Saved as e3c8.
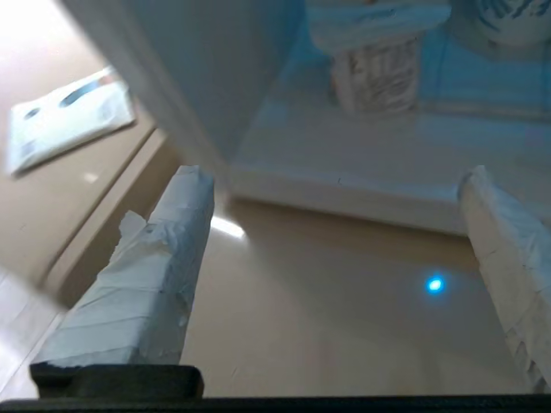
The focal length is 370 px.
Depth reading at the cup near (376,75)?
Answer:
Around 20.2 cm.
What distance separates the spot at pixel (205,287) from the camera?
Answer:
Around 26.7 cm.
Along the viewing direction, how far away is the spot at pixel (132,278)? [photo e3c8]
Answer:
Around 8.2 cm.
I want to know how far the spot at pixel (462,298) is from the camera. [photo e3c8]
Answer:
Around 21.3 cm.
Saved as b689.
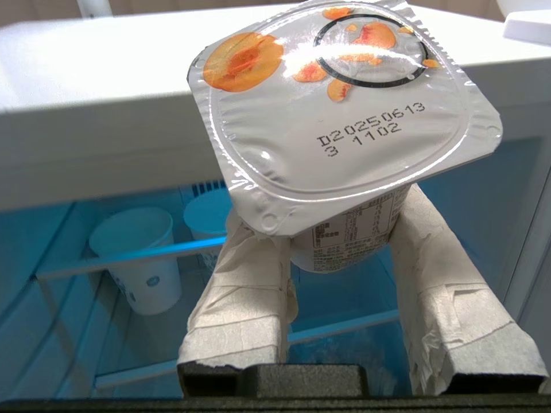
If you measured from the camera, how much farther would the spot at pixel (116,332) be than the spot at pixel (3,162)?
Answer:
Around 24.2 cm.
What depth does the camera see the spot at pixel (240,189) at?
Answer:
Around 7.6 cm.
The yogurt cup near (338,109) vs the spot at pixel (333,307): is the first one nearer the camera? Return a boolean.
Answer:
True
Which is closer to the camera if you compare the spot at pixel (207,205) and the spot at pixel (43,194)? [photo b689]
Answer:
The spot at pixel (43,194).
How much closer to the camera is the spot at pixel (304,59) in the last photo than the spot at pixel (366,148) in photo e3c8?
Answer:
13.2 cm.
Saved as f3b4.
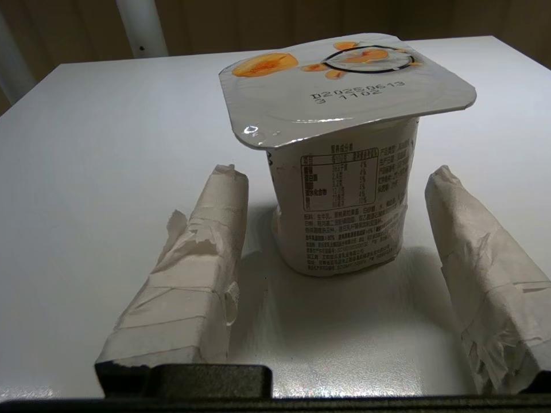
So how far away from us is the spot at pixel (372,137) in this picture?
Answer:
Around 13.6 cm.
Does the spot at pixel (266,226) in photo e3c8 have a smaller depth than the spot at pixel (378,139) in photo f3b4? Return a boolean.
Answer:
False
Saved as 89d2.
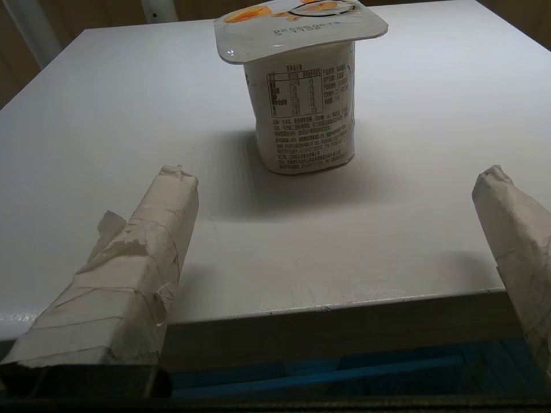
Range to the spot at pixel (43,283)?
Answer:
Around 15.1 cm.
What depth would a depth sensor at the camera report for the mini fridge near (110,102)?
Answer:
Around 26.1 cm.
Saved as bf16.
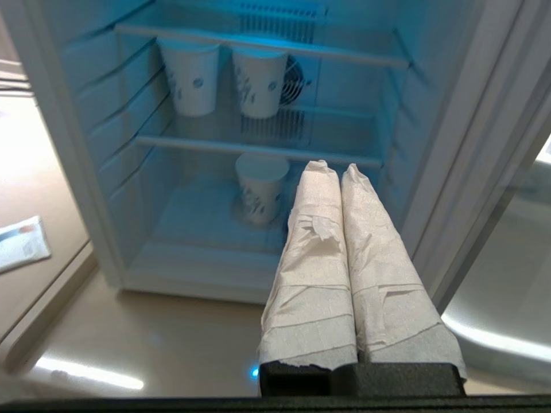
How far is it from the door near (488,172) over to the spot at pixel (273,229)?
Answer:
Around 35.0 cm.
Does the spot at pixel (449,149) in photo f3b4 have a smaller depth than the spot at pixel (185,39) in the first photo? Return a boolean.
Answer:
False
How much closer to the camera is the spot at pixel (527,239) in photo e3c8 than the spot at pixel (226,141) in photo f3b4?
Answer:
22.3 cm.
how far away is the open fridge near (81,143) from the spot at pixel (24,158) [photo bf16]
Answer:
Around 48.7 cm.
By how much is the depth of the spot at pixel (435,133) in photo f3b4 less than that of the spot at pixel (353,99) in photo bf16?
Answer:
24.6 cm.
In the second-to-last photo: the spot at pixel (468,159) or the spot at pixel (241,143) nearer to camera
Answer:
The spot at pixel (468,159).
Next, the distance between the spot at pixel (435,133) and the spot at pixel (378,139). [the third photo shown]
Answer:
Around 17.0 cm.
